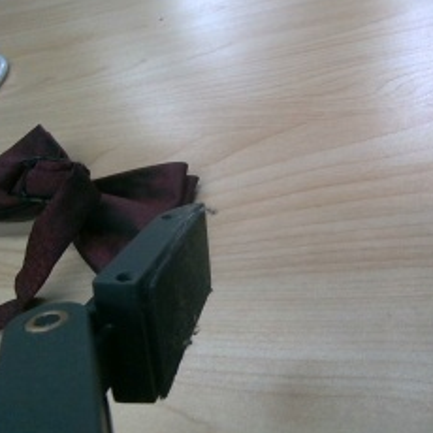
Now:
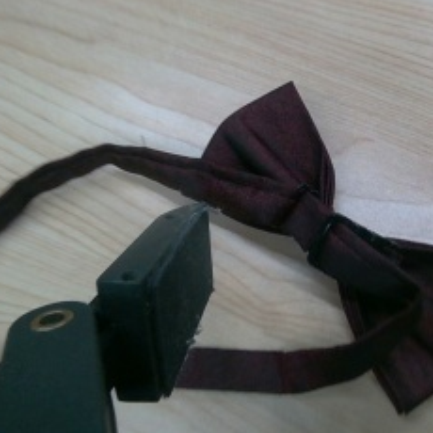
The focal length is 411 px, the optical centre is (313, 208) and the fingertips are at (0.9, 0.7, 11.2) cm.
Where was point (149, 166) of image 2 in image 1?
out of view
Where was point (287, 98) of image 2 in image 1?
[37, 134]
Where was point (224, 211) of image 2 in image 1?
out of view
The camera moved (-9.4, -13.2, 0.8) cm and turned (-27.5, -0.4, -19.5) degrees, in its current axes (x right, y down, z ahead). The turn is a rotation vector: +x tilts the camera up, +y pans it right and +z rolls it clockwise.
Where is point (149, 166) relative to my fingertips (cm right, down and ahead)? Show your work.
Same point in image 1: out of view, so can't triangulate
Depth ~ 16.3 cm
Right of the camera = (x - centre x) * depth / focal length = (149 - 313) * 16.3 / 411 = -6.5 cm
Down from the camera = (y - centre y) * depth / focal length = (166 - 208) * 16.3 / 411 = -1.7 cm
From the fingertips = (right, down, depth) - fingertips = (-6.5, -1.7, 16.3) - (0.9, 0.7, 11.2) = (-7.4, -2.4, 5.1) cm
Is that point where the fingertips would close? no
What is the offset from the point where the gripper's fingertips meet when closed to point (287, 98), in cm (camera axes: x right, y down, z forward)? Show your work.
Same point in image 1: (37, 134)
Lens distortion: small
Without the rotation = (37, 134) rotated by (27.5, 0.4, 19.5) degrees = (47, -236)
Disparity in y = -236 - 98 = -334 px
Pixels from centre = -236 - 208 = -444 px
Depth = (focal length * move down - pixels from centre * move ahead) / disparity = (411 * (-13.2) - (-444) * 0.8) / (-334) = (-5425.2 - (-355.2)) / (-334) = -5070 / (-334) = 15.2 cm
Right of the camera = (x - centre x) * depth / focal length = (287 - 313) * 15.2 / 411 = -1.0 cm
Down from the camera = (y - centre y) * depth / focal length = (98 - 208) * 15.2 / 411 = -4.1 cm
From the fingertips = (right, down, depth) - fingertips = (-1.0, -4.1, 15.2) - (0.9, 0.7, 11.2) = (-1.9, -4.8, 4.0) cm
Is that point where the fingertips would close? no
